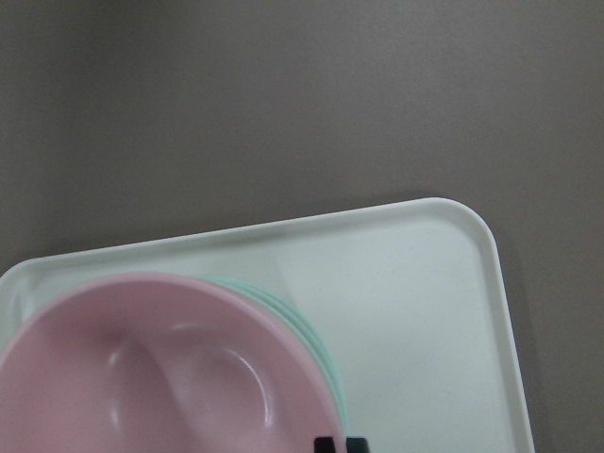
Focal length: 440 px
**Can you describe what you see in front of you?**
A pale, white-looking tray with rounded corners rests on a dark grey-brown surface. In the lower left, a pink bowl sits over the tray, with pale green rims showing just behind it. The rest of the tray that I can see is empty.

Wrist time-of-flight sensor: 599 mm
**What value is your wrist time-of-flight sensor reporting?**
My wrist time-of-flight sensor is reporting 599 mm.

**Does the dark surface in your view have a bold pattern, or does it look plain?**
It looks plain, with no bold pattern on it.

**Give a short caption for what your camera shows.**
Pink bowl over a pale tray

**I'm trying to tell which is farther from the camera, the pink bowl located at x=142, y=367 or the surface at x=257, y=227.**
Probably the surface at x=257, y=227.

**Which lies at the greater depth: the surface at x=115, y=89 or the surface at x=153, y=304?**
I'd go with the surface at x=115, y=89.

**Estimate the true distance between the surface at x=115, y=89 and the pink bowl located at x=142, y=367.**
6.7 inches or so.

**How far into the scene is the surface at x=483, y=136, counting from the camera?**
It's roughly 10.2 inches from the lens.

